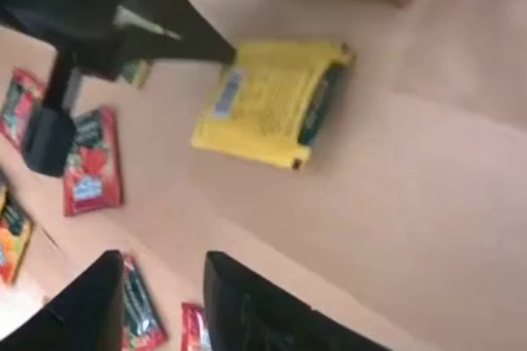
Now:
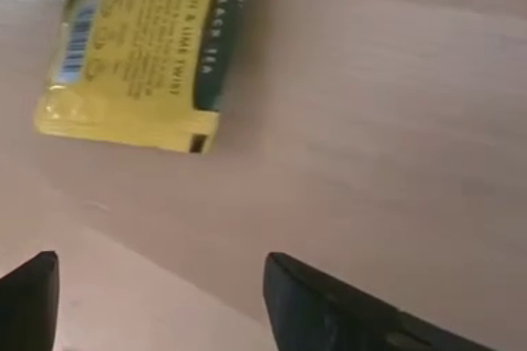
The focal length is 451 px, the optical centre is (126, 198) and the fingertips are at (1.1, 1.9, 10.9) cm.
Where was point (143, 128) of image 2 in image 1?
[264, 152]
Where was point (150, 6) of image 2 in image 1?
[278, 83]
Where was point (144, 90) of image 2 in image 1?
[270, 131]
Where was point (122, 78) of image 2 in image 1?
[256, 122]
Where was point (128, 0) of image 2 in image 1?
[265, 76]
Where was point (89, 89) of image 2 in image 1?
[232, 124]
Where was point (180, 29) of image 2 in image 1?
[296, 100]
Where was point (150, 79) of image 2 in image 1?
[274, 125]
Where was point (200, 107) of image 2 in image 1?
[301, 142]
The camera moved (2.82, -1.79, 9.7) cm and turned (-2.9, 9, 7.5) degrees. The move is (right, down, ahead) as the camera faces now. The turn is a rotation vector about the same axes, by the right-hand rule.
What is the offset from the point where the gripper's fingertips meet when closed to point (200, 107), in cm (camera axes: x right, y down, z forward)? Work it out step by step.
In image 1: (301, 142)
Lens distortion: too large to triangulate
Depth ≈ 12.2 cm
Right of the camera = (x - centre x) × depth / focal length = (200 - 126) × 12.2 / 451 = 2.0 cm
Down from the camera = (y - centre y) × depth / focal length = (107 - 198) × 12.2 / 451 = -2.5 cm
From the fingertips = (right, down, depth) - fingertips = (2.0, -2.5, 12.2) - (1.1, 1.9, 10.9) = (0.9, -4.4, 1.3) cm
Between the fingers? no
